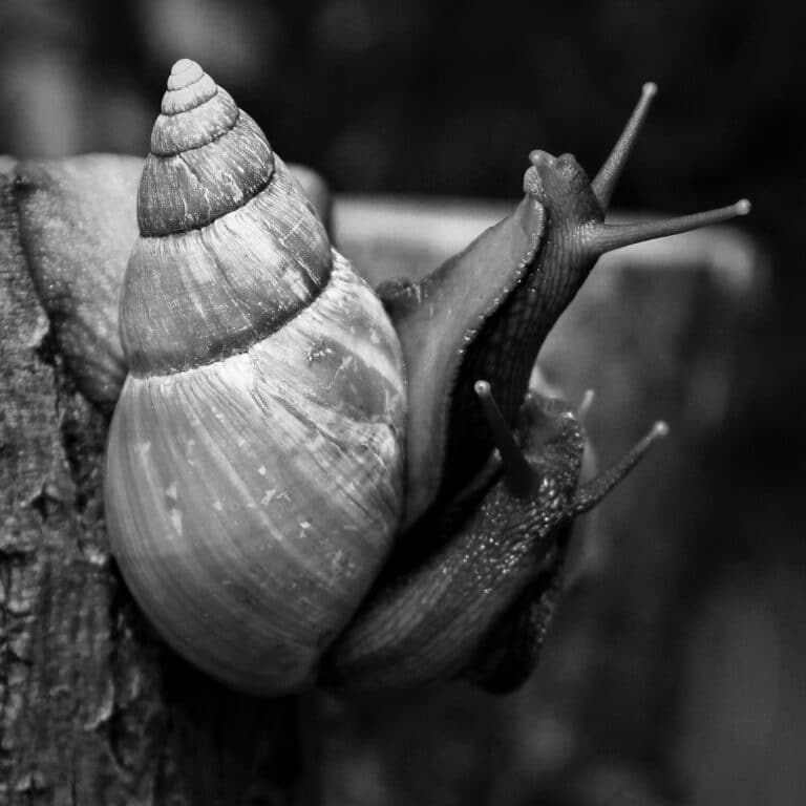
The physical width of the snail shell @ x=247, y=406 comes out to 45 millimetres.
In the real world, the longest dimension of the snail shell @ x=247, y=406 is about 97 millimetres.
